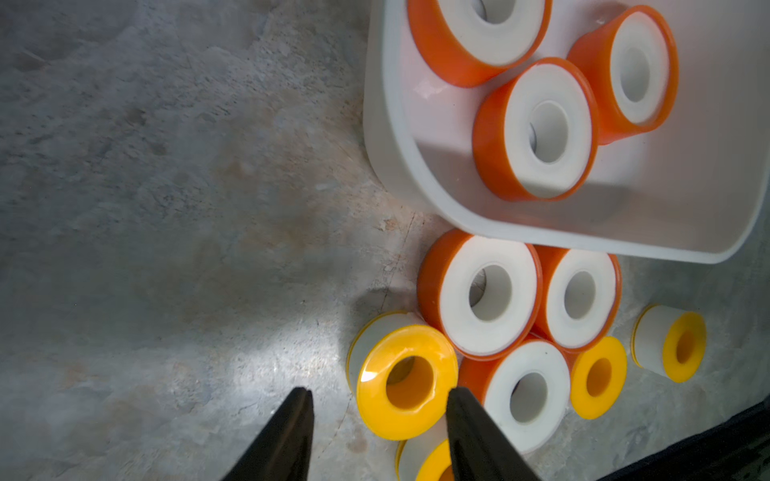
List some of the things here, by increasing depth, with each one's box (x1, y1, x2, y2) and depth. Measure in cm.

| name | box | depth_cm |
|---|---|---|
| orange tape roll | [407, 0, 552, 87] | 12.9 |
| yellow tape roll | [346, 312, 458, 441] | 13.6 |
| yellow tape roll | [395, 416, 454, 481] | 15.1 |
| orange tape roll | [417, 229, 542, 360] | 16.1 |
| orange tape roll | [472, 58, 598, 201] | 16.7 |
| orange tape roll | [567, 6, 679, 145] | 17.3 |
| orange tape roll | [458, 336, 570, 453] | 18.0 |
| orange tape roll | [532, 246, 622, 353] | 18.6 |
| orange tape roll | [565, 336, 628, 419] | 19.6 |
| yellow tape roll | [632, 305, 707, 383] | 21.8 |

